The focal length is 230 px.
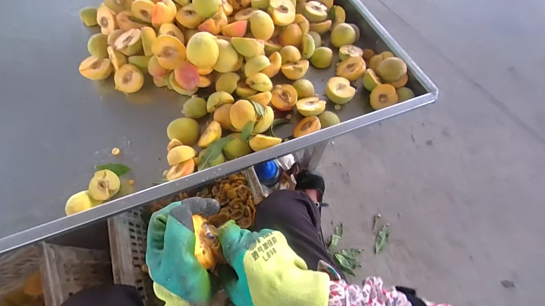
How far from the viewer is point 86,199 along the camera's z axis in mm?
420

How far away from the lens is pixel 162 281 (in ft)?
0.738

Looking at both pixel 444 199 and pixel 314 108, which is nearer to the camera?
pixel 314 108

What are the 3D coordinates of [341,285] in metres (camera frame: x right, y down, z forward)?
(0.074, 0.142, 0.248)

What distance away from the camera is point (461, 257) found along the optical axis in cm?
81.8

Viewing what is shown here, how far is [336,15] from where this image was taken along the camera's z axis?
0.633 m

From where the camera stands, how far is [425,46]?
4.020 feet

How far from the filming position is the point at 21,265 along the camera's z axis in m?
0.566

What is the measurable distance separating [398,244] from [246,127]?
70.7 cm

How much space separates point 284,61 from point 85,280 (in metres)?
0.744

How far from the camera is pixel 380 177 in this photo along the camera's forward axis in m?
0.926

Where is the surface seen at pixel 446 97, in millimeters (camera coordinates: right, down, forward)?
(799, -255, 1064)

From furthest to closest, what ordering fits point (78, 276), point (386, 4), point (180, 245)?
point (386, 4) > point (78, 276) > point (180, 245)

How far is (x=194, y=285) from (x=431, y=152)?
3.543 ft

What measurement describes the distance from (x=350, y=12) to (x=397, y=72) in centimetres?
27.6

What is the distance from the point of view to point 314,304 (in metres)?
0.229

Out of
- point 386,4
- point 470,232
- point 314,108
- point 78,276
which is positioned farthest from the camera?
point 386,4

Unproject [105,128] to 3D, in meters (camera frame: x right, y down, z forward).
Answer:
(-0.371, -0.056, 0.517)

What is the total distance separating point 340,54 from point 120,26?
0.553m

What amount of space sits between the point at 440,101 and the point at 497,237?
59.8 cm

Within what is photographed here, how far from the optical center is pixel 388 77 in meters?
0.543

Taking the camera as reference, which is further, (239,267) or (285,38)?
(285,38)

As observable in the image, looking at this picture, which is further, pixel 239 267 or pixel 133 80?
pixel 133 80
